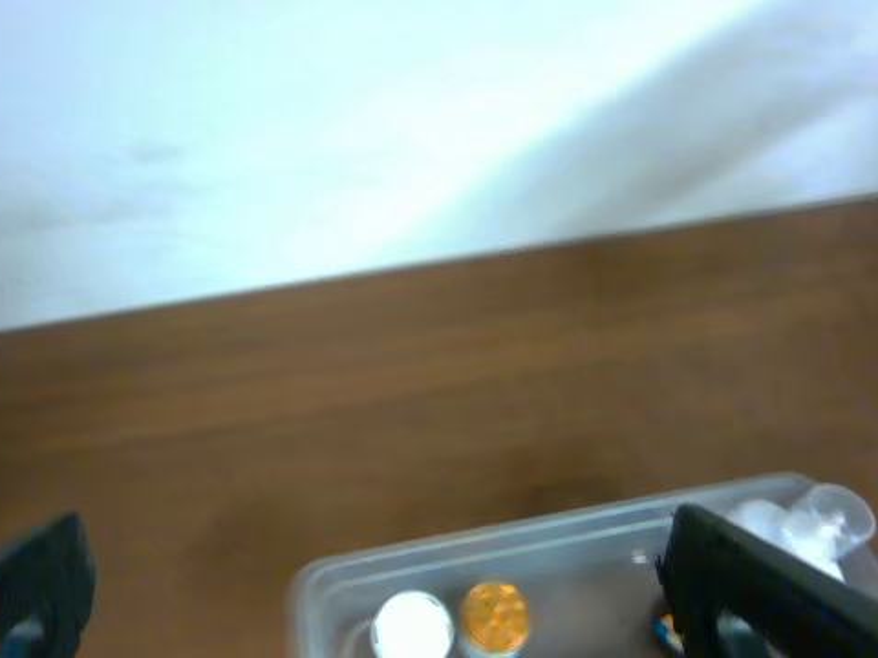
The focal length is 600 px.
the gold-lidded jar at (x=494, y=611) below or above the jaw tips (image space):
below
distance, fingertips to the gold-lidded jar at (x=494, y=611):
12.0 in
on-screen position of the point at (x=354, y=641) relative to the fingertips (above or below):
below
